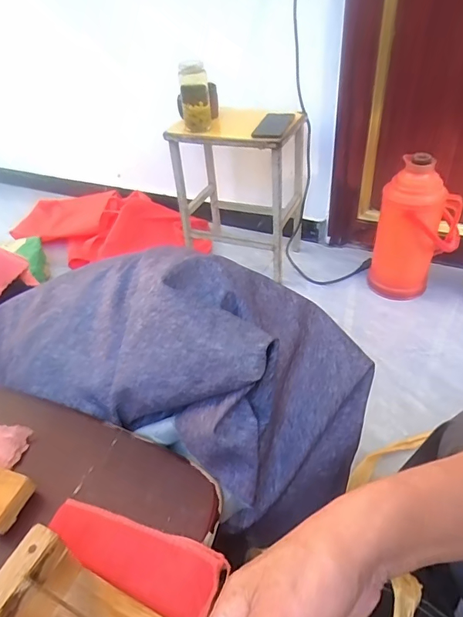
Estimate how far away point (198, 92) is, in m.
1.009
